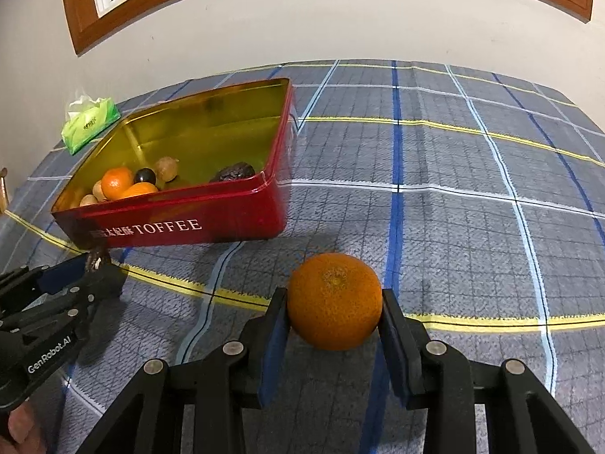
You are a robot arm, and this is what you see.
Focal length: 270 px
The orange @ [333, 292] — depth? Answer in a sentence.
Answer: The orange @ [333, 292] lies at roughly 9.9 cm from the camera.
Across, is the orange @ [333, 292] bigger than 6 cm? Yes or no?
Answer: No.
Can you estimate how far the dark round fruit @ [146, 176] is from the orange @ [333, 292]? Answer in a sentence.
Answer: Measured in 3D, the distance from the orange @ [333, 292] to the dark round fruit @ [146, 176] is 22.2 cm.
